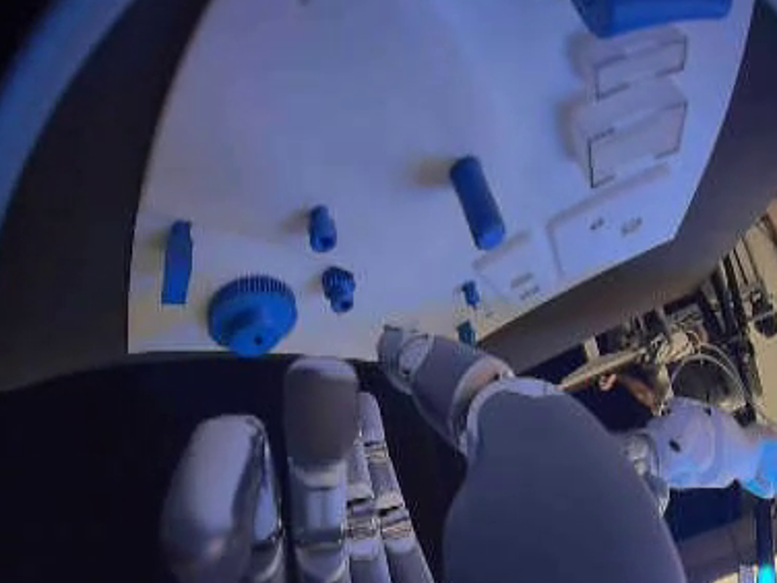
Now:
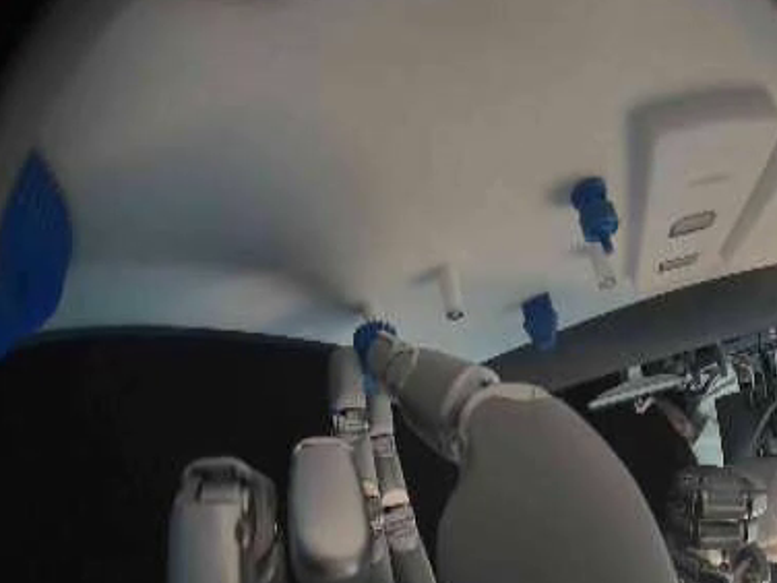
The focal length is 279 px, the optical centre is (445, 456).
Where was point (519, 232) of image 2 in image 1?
[444, 304]
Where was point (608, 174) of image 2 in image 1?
[474, 279]
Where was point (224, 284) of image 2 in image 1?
[331, 338]
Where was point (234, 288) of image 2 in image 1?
[334, 339]
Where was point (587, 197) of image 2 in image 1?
[466, 290]
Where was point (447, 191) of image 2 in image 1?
[414, 302]
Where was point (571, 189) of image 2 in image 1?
[460, 287]
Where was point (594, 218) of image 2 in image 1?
[469, 298]
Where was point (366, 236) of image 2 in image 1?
[387, 319]
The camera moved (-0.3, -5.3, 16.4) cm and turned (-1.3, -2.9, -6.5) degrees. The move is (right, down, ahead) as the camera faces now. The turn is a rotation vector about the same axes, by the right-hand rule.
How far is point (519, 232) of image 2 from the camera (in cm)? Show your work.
Match in image 1: (444, 304)
Lens distortion: too large to triangulate
Depth by eye ≈ 9.7 cm
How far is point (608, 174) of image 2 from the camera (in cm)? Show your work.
Match in image 1: (474, 279)
Lens distortion: too large to triangulate
Depth by eye ≈ 6.7 cm
